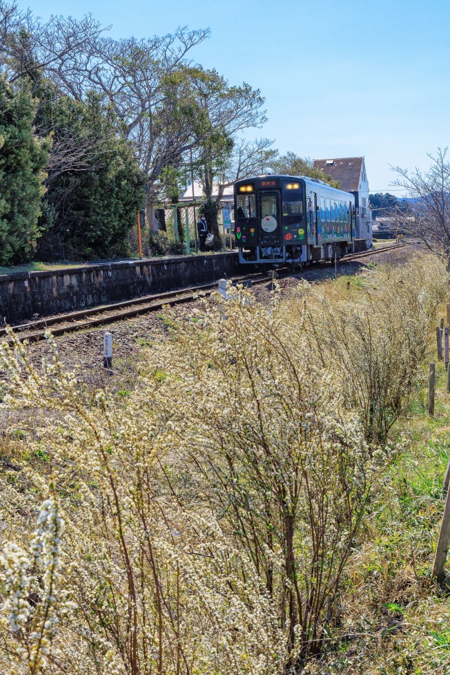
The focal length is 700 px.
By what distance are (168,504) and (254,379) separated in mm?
819

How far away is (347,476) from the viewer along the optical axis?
362 cm

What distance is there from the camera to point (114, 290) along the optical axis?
1609cm

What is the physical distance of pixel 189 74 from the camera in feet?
93.8

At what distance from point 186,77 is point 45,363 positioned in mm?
27657

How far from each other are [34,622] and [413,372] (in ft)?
19.5

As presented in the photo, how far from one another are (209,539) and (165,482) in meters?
1.65

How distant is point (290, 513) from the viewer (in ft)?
11.3

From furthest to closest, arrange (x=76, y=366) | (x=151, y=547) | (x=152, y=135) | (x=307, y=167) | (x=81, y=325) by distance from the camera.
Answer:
(x=307, y=167), (x=152, y=135), (x=81, y=325), (x=76, y=366), (x=151, y=547)

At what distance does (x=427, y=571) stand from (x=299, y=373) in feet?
4.43

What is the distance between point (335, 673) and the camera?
10.7 ft

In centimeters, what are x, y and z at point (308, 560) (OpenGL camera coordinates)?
(43, -115, -359)

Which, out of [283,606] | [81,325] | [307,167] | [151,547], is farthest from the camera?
[307,167]

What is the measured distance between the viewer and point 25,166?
1714 centimetres

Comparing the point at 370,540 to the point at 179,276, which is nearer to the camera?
the point at 370,540

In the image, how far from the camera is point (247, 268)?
77.1 feet

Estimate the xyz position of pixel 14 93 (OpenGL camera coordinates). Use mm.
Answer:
(-5049, 5834, -16749)

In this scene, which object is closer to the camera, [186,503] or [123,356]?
[186,503]

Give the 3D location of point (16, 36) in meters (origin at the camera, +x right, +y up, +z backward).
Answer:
(-5.57, 8.02, -18.69)

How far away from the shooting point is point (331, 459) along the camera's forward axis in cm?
368

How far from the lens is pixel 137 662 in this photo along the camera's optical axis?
2.54 meters

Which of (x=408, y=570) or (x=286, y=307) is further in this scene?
(x=286, y=307)

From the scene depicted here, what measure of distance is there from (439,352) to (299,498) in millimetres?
6662
